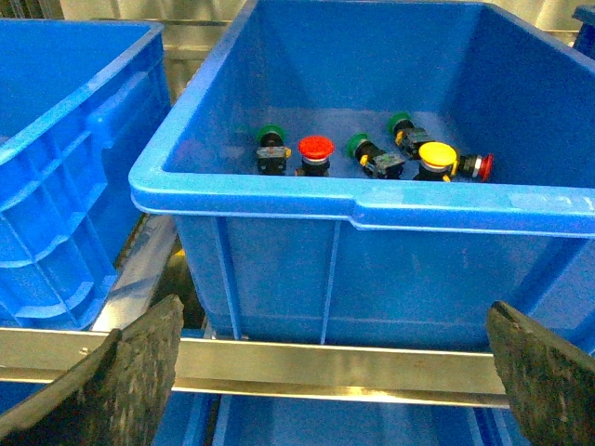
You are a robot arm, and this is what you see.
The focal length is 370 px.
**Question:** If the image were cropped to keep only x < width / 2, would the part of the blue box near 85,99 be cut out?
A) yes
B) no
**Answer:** B) no

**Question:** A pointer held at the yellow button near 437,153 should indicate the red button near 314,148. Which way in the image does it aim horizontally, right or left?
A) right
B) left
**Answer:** B) left

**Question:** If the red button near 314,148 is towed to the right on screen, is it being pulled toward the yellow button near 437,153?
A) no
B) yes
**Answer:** B) yes

